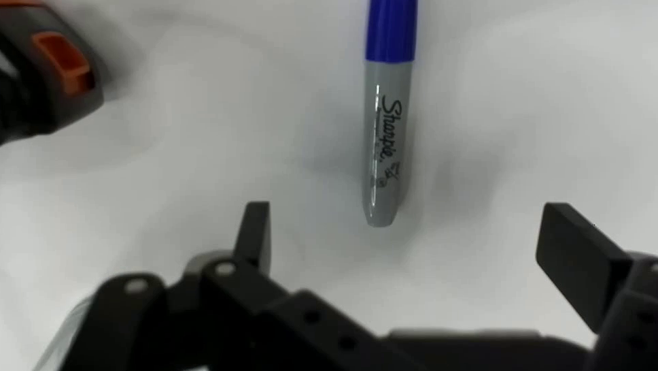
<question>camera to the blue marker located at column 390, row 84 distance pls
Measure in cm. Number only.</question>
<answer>21.8</answer>
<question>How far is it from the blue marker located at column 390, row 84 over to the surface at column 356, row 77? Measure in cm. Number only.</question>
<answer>2.1</answer>
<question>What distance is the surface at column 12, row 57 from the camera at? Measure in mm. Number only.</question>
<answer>156</answer>
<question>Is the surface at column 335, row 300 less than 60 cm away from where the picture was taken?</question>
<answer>yes</answer>
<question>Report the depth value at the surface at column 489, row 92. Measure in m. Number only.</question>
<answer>0.240</answer>
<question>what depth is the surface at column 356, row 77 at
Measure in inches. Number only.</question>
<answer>9.1</answer>
